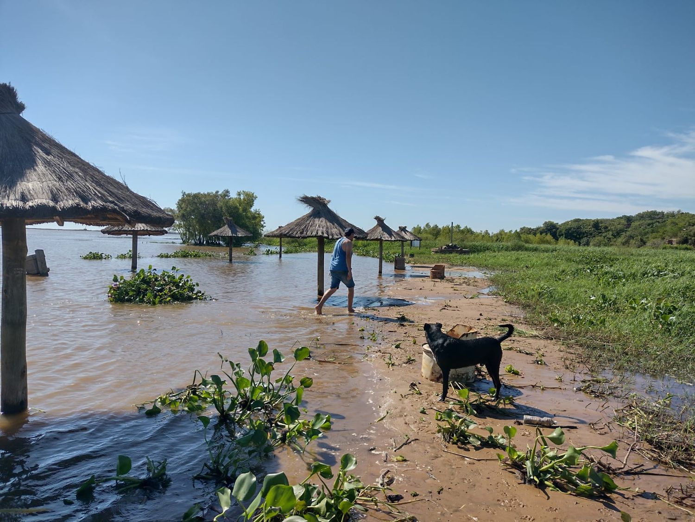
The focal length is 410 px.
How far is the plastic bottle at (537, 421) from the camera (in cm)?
394.3
